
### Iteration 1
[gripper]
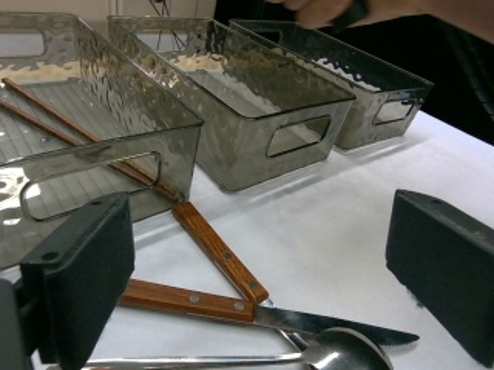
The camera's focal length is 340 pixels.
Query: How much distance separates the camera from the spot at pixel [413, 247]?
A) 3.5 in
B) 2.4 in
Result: A
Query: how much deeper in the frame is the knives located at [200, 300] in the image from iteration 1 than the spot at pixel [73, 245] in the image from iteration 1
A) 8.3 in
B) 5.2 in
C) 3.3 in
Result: B
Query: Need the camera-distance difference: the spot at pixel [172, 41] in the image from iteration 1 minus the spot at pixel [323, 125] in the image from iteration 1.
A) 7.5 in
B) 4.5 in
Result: B

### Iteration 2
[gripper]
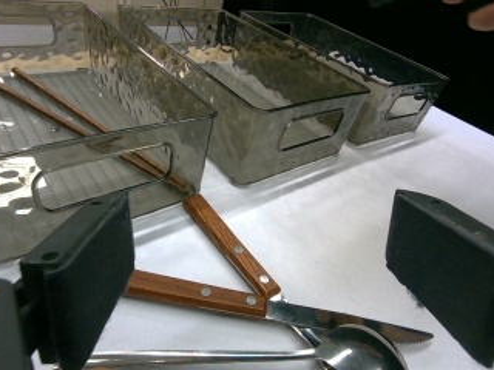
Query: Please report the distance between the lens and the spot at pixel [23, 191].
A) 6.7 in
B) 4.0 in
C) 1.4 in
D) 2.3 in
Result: A
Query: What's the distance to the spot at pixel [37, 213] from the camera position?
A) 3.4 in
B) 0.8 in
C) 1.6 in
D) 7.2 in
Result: D
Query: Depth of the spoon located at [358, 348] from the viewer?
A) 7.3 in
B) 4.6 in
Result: A
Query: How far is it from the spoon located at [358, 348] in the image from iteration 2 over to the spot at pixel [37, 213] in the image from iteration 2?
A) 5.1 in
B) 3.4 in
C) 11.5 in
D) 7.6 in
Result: D
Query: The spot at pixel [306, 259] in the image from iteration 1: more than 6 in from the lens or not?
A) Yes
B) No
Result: A
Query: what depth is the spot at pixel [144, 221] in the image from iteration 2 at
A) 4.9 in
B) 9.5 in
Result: B
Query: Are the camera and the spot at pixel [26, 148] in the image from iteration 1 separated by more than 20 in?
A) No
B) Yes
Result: A
